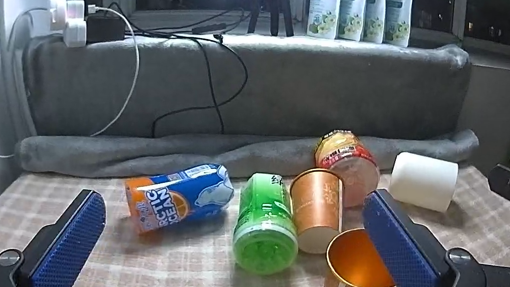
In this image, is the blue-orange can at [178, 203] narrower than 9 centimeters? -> yep
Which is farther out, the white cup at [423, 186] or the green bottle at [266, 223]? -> Comparing the green bottle at [266, 223] and the white cup at [423, 186], the more distant object is the white cup.
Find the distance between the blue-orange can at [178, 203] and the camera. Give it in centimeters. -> The blue-orange can at [178, 203] appears at a camera distance of 32.9 centimeters.
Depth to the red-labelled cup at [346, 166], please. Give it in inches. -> From the lens, the red-labelled cup at [346, 166] is about 14.5 inches away.
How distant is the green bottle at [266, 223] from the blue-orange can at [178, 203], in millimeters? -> The straight-line distance between the blue-orange can at [178, 203] and the green bottle at [266, 223] is 108 millimeters.
